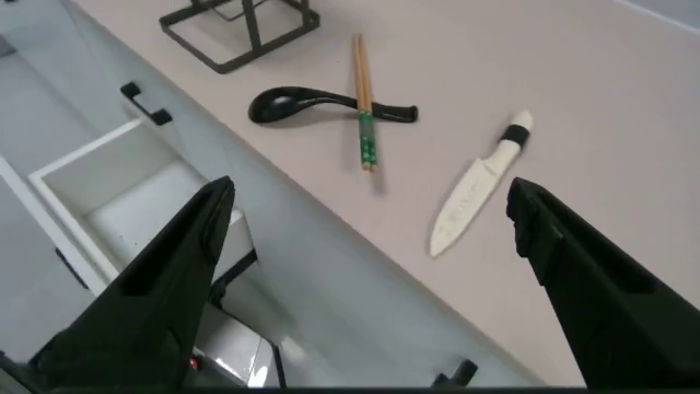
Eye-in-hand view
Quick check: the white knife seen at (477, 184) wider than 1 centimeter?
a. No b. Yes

b.

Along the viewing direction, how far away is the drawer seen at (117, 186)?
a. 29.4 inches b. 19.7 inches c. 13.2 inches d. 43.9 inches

a.

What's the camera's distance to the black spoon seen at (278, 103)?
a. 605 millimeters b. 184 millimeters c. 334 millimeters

c.

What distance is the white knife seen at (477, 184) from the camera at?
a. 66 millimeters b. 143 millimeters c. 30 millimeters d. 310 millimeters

d.

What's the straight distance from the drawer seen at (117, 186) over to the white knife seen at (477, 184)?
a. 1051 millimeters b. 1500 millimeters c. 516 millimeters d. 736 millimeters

d.

